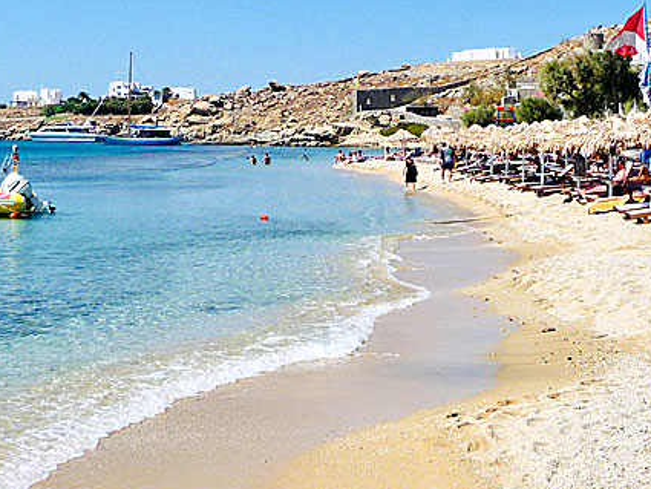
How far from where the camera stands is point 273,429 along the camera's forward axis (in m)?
7.16

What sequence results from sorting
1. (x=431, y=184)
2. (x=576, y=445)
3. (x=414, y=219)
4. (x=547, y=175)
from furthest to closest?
(x=431, y=184)
(x=547, y=175)
(x=414, y=219)
(x=576, y=445)

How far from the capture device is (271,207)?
33.3 meters

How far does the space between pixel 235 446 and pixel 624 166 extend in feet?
96.0

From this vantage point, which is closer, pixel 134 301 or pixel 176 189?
pixel 134 301

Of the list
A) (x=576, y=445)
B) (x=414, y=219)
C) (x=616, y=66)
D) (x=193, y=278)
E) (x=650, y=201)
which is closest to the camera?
(x=576, y=445)

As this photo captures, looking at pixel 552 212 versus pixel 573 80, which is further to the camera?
pixel 573 80

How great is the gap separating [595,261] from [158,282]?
6.82 metres

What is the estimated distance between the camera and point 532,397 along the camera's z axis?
758 centimetres

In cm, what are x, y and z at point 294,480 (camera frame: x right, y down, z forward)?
(-20, 151, 604)

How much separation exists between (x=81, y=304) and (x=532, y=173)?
27.8 m

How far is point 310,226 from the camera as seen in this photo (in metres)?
26.1

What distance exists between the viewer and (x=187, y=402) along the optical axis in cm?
798

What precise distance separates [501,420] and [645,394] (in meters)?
1.20

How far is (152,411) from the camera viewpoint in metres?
7.70

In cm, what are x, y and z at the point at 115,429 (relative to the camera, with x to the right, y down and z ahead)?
(-162, 143, 719)

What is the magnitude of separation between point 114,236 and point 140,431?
1683cm

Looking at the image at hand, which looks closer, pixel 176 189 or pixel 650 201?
pixel 650 201

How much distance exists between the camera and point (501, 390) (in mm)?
7999

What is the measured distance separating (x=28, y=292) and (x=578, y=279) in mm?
8088

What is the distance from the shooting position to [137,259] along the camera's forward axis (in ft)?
61.0

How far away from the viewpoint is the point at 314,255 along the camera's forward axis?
19.1 metres

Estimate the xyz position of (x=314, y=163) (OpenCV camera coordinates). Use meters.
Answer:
(-0.96, -6.83, 79.68)
